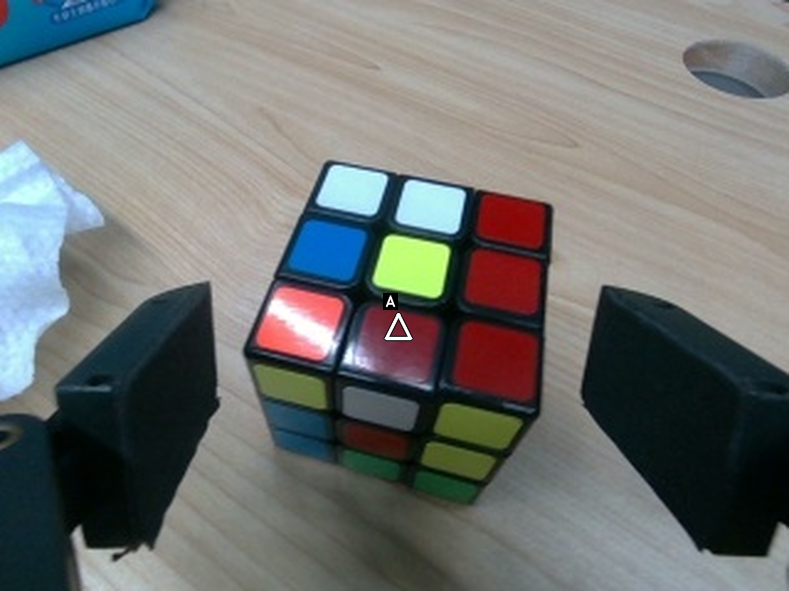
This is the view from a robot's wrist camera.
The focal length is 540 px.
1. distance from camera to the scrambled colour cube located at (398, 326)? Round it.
Roughly 4 inches.
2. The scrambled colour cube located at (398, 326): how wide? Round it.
About 2 inches across.
